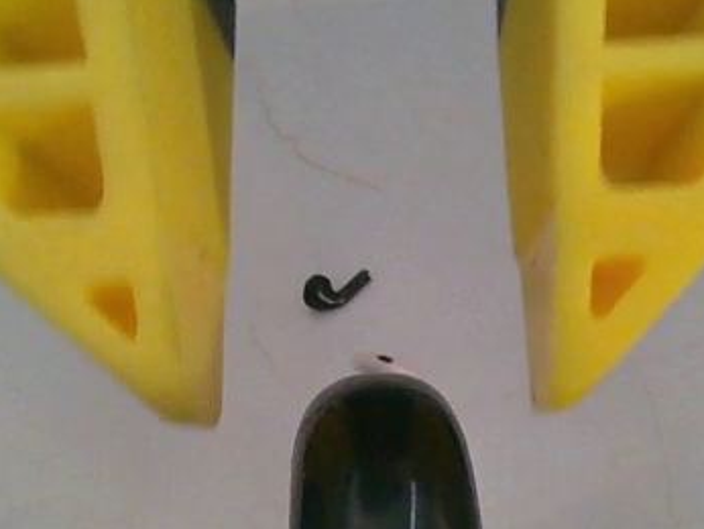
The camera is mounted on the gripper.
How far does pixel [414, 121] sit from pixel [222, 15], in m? 0.321 m
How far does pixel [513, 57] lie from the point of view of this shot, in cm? 10.3 cm
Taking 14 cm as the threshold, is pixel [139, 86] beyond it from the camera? no
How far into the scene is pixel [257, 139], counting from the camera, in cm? 46.2 cm
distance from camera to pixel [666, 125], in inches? 3.1 in
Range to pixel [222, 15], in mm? 124 mm
